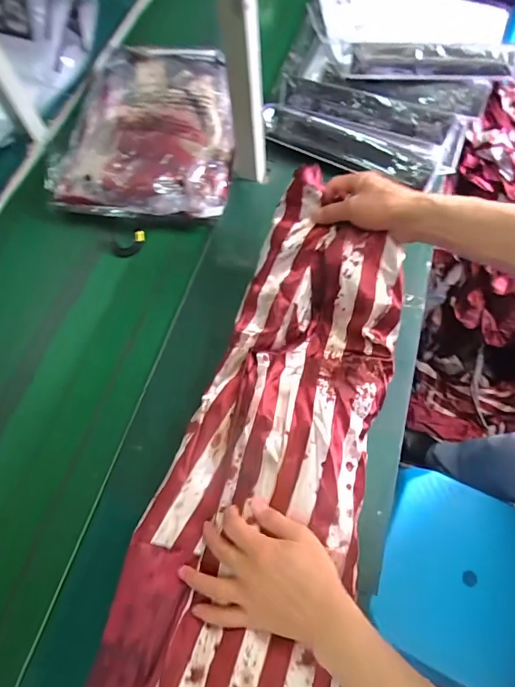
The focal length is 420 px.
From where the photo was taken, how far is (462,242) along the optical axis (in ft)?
1.463

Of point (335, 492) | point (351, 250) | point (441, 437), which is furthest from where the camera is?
point (441, 437)

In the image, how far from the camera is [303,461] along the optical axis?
1.565ft

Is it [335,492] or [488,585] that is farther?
[488,585]

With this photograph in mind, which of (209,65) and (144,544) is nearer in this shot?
(144,544)

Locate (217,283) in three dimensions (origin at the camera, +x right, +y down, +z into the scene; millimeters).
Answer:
(-61, -90, 636)

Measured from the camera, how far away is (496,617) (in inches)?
26.59

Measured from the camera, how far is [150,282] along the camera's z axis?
701 millimetres

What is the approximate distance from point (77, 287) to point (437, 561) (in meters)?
0.764

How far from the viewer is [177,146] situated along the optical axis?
695 mm

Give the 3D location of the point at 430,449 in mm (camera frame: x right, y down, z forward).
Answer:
(474, 289, 1154)

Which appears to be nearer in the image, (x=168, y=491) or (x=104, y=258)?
(x=168, y=491)

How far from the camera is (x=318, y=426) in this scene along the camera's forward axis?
481 mm

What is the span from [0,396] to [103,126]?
0.512 meters

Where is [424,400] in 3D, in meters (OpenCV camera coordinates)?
(0.499, 0.171, 1.263)

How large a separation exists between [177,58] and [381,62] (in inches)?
15.29

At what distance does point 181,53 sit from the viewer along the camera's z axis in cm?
82.5

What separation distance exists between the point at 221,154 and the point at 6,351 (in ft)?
1.546

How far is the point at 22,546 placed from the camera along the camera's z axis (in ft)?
1.910

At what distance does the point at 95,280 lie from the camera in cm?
69.4

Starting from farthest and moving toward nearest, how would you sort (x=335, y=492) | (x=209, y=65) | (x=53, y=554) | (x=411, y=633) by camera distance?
1. (x=209, y=65)
2. (x=411, y=633)
3. (x=53, y=554)
4. (x=335, y=492)

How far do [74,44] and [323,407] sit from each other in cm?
88.1

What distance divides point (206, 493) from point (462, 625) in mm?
515
